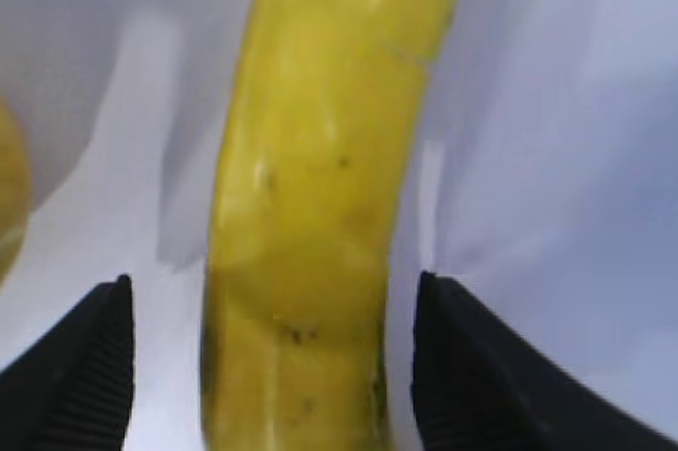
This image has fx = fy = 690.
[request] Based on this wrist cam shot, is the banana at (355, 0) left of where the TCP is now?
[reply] no
